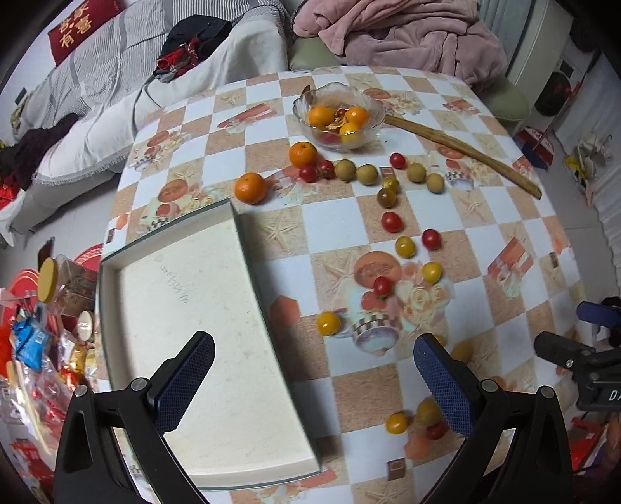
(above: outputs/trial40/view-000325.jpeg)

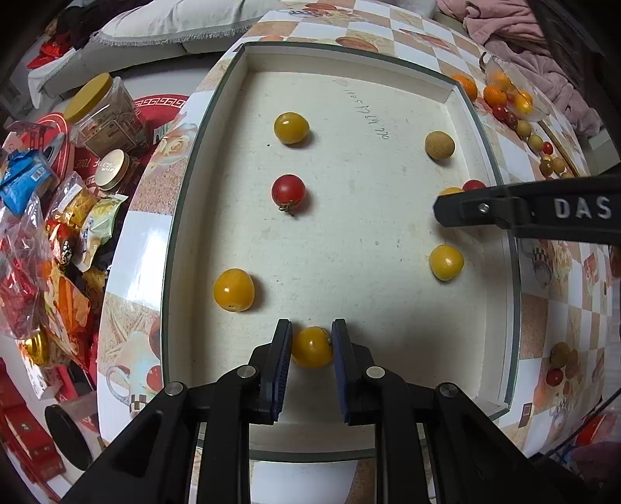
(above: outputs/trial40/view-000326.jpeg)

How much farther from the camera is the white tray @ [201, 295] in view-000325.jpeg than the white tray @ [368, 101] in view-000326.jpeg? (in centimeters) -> 7.2 centimetres
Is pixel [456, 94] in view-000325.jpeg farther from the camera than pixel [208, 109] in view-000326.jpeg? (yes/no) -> yes
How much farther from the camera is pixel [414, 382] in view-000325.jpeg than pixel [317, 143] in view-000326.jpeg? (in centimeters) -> 5.2 centimetres
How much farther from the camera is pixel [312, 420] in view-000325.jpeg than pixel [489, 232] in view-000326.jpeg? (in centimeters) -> 5.1 centimetres
